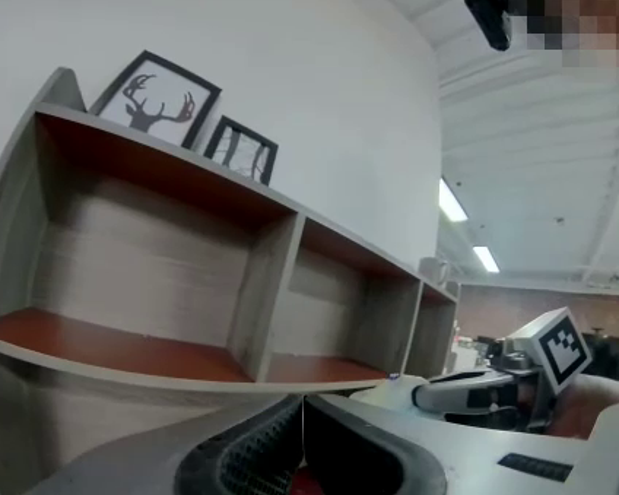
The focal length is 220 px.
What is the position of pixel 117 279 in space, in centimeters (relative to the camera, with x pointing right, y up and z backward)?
(-25.9, -3.4, -23.7)

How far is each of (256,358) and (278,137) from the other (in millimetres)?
381

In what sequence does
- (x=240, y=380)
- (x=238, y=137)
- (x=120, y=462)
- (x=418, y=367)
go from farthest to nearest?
(x=418, y=367)
(x=238, y=137)
(x=240, y=380)
(x=120, y=462)

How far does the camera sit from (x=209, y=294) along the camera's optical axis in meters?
0.31

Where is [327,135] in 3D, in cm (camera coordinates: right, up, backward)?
(4.2, 25.3, -48.2)

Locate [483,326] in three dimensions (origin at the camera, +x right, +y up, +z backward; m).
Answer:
(3.426, -1.390, -3.507)

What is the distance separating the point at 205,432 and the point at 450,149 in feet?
8.26

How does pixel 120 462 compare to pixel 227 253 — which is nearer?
pixel 120 462

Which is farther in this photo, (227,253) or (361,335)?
(361,335)

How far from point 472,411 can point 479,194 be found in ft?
9.78

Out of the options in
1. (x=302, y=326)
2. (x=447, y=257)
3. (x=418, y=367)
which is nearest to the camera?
(x=302, y=326)

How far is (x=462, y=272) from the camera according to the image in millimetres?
3993

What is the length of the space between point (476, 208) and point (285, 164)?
311.6 centimetres

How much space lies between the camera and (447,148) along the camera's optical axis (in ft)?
6.23

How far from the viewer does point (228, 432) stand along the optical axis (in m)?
0.06

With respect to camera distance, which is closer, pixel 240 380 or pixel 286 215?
pixel 240 380

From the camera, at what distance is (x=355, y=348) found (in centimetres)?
48.4

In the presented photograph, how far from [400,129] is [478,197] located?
8.044 feet

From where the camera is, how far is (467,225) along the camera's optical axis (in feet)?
9.80

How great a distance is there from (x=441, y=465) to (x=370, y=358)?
1.521 feet

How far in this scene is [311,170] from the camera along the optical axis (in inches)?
17.58

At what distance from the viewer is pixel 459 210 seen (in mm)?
2099

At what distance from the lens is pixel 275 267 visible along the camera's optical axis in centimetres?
26.2
